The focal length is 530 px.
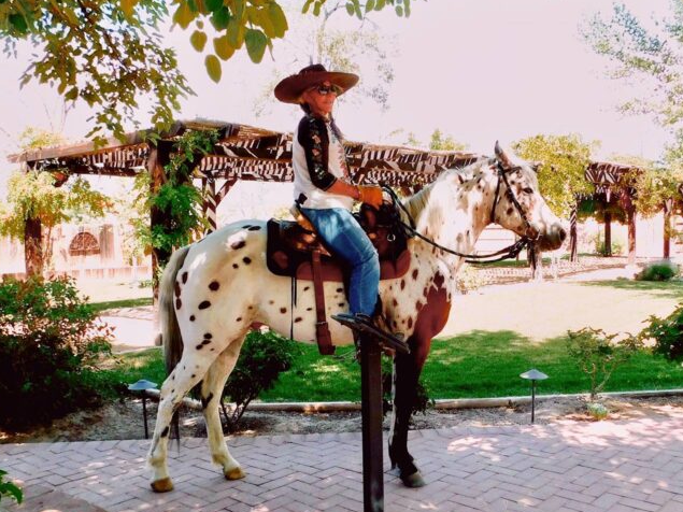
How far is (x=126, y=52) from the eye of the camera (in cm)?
528

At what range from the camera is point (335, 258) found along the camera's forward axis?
4073 millimetres

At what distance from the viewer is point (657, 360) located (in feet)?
28.4

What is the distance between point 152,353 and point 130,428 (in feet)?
12.3

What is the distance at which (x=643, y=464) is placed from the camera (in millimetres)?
4527

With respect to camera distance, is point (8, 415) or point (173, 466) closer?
point (173, 466)

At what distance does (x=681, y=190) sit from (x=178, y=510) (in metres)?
25.7

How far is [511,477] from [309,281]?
2392 millimetres

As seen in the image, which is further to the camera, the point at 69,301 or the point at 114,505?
the point at 69,301

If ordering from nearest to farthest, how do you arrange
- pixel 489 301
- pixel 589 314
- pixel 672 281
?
pixel 589 314 < pixel 489 301 < pixel 672 281

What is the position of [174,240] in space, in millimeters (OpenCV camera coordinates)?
(-2673, -228, 8908)

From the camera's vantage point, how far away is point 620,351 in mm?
6357

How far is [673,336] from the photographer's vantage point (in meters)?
6.36

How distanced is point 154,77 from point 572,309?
11.8 meters

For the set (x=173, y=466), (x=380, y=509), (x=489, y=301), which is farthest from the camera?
(x=489, y=301)

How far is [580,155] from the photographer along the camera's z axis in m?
18.4

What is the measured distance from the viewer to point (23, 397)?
617 cm

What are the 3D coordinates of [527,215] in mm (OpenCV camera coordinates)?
(1487, -314, 4175)

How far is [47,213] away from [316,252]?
11893 millimetres

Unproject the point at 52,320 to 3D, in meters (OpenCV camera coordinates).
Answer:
(-3.42, 0.78, 6.59)

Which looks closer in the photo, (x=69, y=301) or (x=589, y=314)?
(x=69, y=301)

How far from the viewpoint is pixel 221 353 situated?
14.8ft

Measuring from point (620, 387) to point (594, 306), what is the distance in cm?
725
